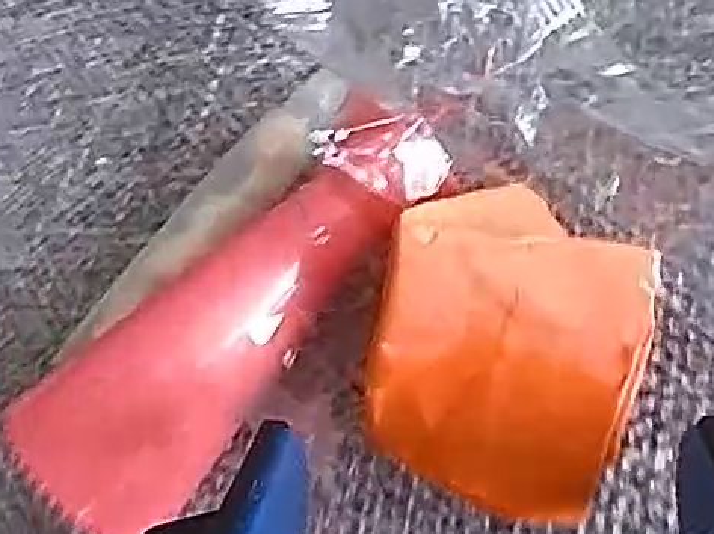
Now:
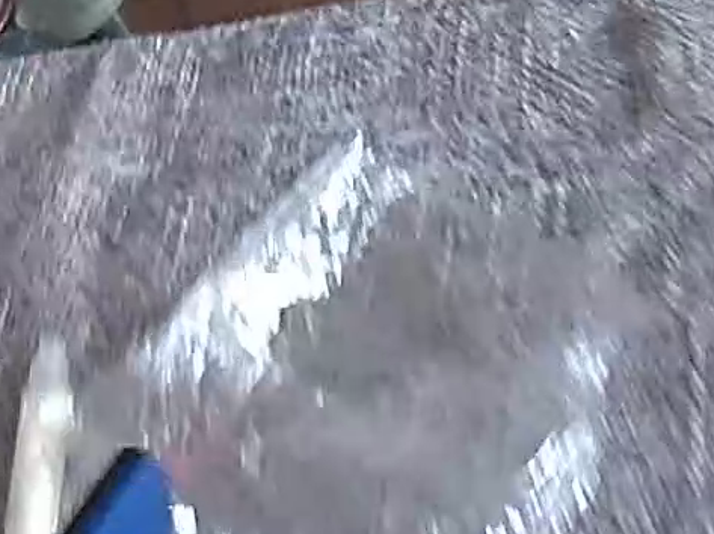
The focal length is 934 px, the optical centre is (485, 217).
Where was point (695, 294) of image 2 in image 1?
out of view
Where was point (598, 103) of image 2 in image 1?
out of view
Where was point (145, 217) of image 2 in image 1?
out of view
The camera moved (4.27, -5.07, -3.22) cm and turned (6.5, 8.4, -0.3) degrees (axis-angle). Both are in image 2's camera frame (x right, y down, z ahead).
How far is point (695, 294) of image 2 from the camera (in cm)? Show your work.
Match in image 1: out of view, so can't triangulate
Depth ≈ 20.3 cm
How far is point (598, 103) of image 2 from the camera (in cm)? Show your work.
Match in image 1: out of view, so can't triangulate
Depth ≈ 23.8 cm
